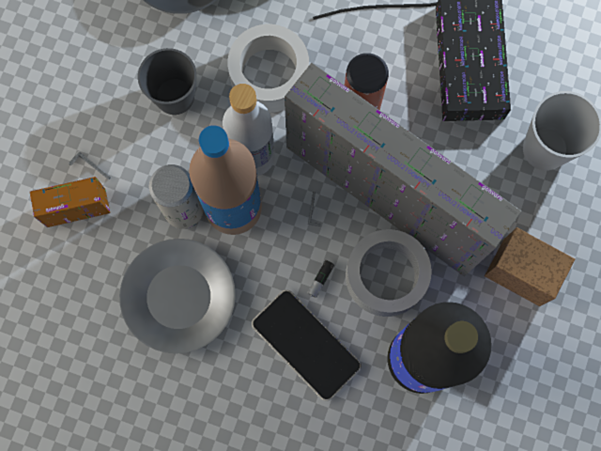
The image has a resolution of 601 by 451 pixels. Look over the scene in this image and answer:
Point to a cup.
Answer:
(168, 80)

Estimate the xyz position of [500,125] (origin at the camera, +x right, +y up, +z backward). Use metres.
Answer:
(0.273, 0.137, -1.269)

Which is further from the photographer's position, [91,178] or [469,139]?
[469,139]

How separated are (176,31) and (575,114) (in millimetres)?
554

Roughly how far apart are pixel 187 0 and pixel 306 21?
0.170 meters

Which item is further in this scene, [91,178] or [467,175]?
[91,178]

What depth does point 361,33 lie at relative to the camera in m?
1.297

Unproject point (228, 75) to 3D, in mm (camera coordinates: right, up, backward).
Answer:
(-100, 208, -1284)

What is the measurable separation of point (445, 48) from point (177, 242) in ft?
1.458

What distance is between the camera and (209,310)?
1.209m

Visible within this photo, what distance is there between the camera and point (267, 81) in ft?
4.206

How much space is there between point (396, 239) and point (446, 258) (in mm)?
74

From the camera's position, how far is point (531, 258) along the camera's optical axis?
1151 mm

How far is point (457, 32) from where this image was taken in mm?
1254

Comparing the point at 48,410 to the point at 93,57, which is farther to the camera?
the point at 93,57

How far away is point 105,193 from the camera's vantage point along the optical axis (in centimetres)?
124.0

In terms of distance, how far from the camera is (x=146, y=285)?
1215 mm

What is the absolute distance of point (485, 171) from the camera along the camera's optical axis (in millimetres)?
1255

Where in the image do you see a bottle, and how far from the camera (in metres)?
(439,349), 0.928 metres
